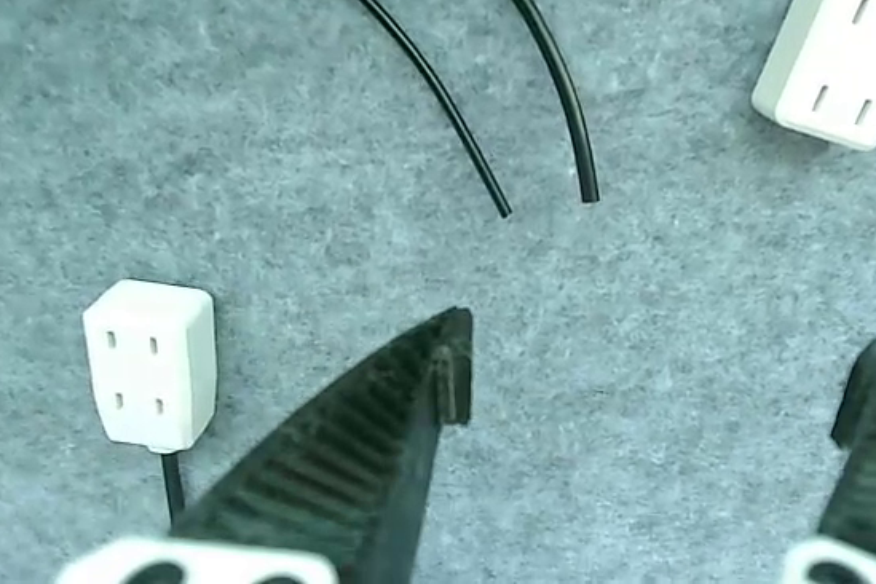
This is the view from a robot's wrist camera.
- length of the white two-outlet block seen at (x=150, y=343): 5.0 centimetres
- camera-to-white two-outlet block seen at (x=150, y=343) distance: 20.6 centimetres
